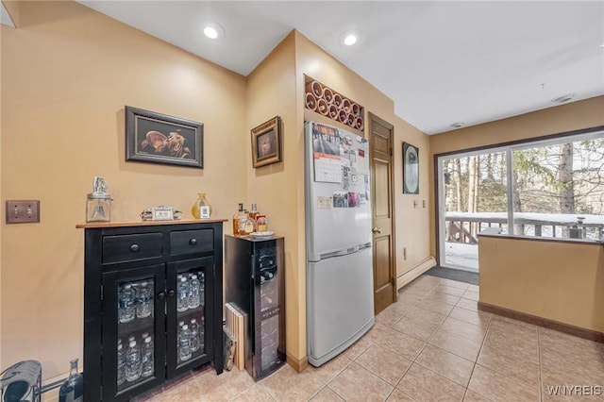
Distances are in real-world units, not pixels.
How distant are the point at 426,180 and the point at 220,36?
157 inches

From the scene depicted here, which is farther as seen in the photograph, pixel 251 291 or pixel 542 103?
pixel 542 103

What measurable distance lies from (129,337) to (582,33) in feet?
13.1

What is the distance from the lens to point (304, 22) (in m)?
1.61

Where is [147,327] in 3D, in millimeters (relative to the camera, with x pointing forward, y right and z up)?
(1402, -988, -813)

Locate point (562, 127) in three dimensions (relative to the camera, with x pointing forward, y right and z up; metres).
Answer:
(2.94, 3.50, 0.98)

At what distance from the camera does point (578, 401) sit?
4.38 ft

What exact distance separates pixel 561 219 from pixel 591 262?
4.44 feet

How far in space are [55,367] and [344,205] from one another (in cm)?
221

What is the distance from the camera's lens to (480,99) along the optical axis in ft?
9.29

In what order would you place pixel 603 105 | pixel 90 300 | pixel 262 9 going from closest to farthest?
pixel 90 300, pixel 262 9, pixel 603 105

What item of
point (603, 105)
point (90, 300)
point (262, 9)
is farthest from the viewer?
point (603, 105)

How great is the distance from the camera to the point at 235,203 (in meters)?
2.12

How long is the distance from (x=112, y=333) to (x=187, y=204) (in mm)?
951

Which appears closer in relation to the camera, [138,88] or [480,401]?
[480,401]

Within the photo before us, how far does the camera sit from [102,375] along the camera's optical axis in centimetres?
123

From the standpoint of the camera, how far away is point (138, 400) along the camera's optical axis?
4.54ft

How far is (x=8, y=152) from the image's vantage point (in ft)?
4.06

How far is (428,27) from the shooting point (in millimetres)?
1685

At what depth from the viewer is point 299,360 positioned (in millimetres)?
1613

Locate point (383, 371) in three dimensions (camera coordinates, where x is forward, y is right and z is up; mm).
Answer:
(1605, 599, -1249)

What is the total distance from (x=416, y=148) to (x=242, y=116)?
122 inches

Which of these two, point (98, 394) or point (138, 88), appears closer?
point (98, 394)
